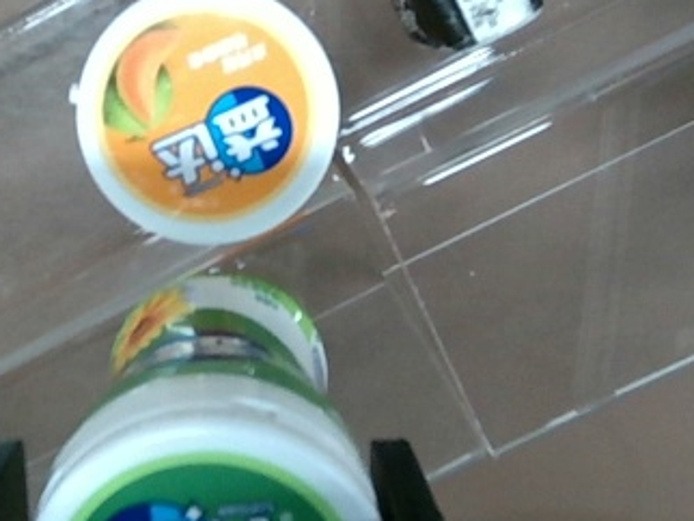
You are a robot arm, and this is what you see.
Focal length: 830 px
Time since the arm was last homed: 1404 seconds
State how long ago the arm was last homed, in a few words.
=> 1404 seconds
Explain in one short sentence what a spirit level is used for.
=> A spirit level is used to check whether a surface is perfectly horizontal or vertical.
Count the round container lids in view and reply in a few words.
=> Two lids
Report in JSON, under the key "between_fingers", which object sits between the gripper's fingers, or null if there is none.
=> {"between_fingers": "white and green plastic container"}
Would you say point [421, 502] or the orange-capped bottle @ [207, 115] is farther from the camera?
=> orange-capped bottle @ [207, 115]
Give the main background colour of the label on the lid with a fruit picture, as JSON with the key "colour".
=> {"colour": "orange"}
